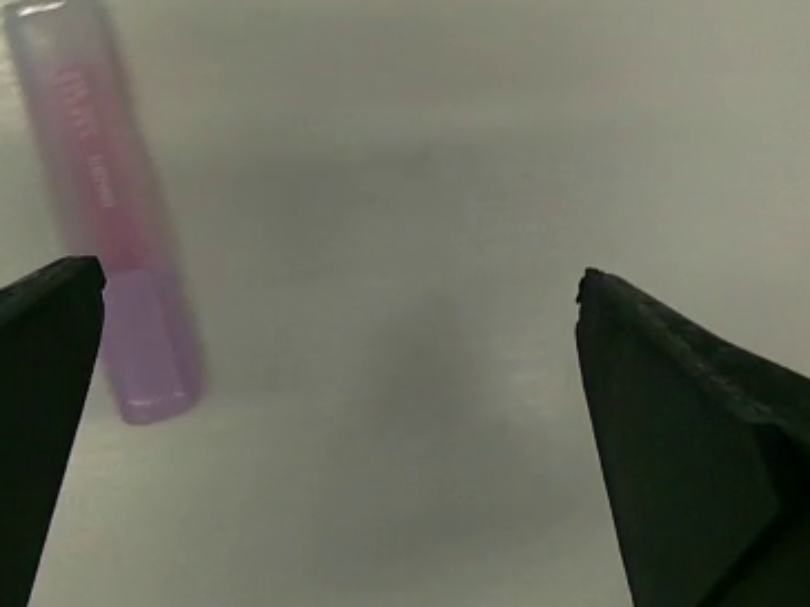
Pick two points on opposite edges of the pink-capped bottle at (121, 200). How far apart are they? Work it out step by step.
True span ≈ 2.8 cm
Edges: (58, 219), (159, 190)
Span in the image = √((159 − 58)² + (219 − 190)²) = 105 px
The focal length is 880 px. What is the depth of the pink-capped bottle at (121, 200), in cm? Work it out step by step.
Distance = focal length × true span ÷ span in the image = 880 × 2.8 ÷ 105 = 23.5 cm
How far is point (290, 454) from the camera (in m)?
0.267
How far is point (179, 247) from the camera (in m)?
0.250
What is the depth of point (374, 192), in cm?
26.5
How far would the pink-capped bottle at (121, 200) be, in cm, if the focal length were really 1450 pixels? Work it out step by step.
Distance = focal length × true span ÷ span in the image = 1450 × 2.8 ÷ 105 = 38.7 cm
